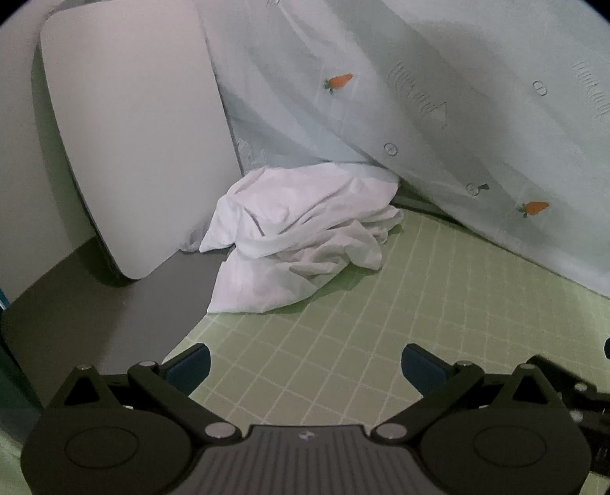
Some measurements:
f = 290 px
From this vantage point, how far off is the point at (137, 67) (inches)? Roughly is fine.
15 in
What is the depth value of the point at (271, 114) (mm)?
589 mm
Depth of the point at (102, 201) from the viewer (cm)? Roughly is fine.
39 cm
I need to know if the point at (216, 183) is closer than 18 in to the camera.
Nope
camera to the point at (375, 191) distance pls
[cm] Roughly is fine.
56 cm
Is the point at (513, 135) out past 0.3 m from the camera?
Yep
